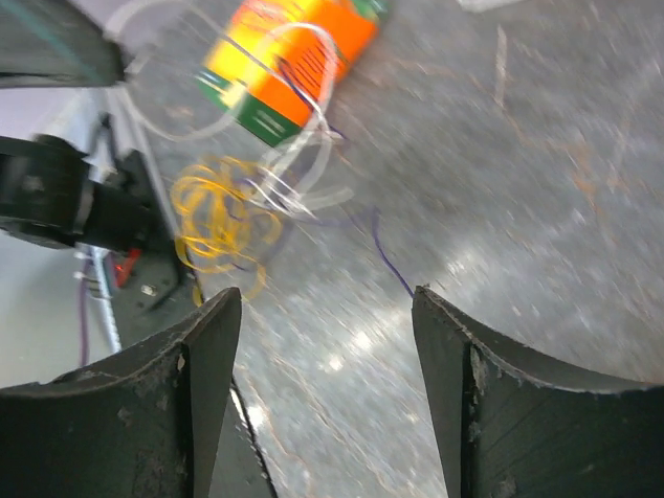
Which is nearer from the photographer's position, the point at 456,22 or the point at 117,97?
the point at 456,22

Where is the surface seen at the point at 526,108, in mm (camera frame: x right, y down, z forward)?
(133, -96, 278)

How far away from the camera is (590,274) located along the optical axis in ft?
0.783

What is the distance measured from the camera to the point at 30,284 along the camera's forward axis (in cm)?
54.2

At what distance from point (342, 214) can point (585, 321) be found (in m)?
0.182

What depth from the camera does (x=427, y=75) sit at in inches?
12.64

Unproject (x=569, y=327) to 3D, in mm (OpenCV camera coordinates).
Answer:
(139, 46, 238)

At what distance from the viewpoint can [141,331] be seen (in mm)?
408

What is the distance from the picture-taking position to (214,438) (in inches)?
4.59

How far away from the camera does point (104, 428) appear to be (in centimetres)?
6.0

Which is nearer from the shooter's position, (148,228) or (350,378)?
(350,378)

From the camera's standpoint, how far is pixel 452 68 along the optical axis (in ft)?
1.024

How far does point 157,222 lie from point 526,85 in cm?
36.1

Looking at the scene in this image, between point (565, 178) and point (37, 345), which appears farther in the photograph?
point (37, 345)

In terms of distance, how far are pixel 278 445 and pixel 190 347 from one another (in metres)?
0.250

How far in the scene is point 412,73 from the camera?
0.329 meters

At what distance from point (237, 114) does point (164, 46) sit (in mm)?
283

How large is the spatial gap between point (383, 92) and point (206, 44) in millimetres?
256

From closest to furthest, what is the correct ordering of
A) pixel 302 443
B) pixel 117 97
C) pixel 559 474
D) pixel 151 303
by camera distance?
pixel 559 474 < pixel 302 443 < pixel 151 303 < pixel 117 97

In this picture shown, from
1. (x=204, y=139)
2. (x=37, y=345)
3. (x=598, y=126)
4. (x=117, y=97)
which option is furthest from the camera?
(x=117, y=97)

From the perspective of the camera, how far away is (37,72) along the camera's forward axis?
0.419ft

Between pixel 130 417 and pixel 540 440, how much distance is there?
66 millimetres

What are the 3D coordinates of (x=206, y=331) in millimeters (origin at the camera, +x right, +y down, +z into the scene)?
(-34, 22, 110)
